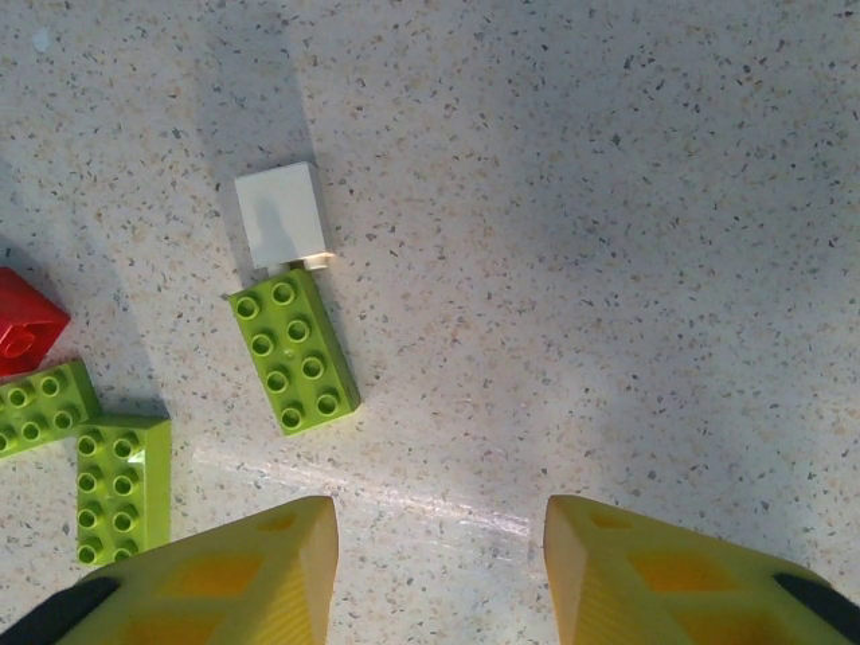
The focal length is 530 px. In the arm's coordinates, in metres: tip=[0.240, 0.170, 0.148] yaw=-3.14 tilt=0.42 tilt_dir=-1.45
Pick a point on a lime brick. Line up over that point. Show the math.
Lime brick: pixel (43, 406)
Where the gripper would land: (455, 393)
Offset right in the image ≈ -0.183 m
Offset up in the image ≈ -0.004 m
Image right, in the arm's axes = (cos(yaw), sin(yaw)) = (cos(-3.14), sin(-3.14)) = (-1.000, -0.002)
Image up, in the arm's axes = (-sin(yaw), cos(yaw)) = (0.002, -1.000)
Move = offset right * image right + offset up * image up = -0.183 * (-1.000, -0.002) + (-0.004) * (0.002, -1.000) = (0.183, 0.004) m
New position = tip + move = (0.240, 0.170) + (0.183, 0.004) = (0.423, 0.174) m
Length of the move = sqrt(0.183^2 + 0.004^2) = 0.183 m
Already lined up (within 0.02 m)? 0.183 >= 0.02, so no
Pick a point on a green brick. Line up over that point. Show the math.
Green brick: pixel (300, 362)
Where the gripper would land: (455, 393)
Offset right in the image ≈ -0.062 m
Offset up in the image ≈ 0.016 m
Image right, in the arm's axes = (cos(yaw), sin(yaw)) = (cos(-3.14), sin(-3.14)) = (-1.000, -0.002)
Image up, in the arm's axes = (-sin(yaw), cos(yaw)) = (0.002, -1.000)
Move = offset right * image right + offset up * image up = -0.062 * (-1.000, -0.002) + 0.016 * (0.002, -1.000) = (0.062, -0.016) m
New position = tip + move = (0.240, 0.170) + (0.062, -0.016) = (0.302, 0.154) m
Length of the move = sqrt(0.062^2 + (-0.016)^2) = 0.064 m
Already lined up (within 0.02 m)? 0.064 >= 0.02, so no
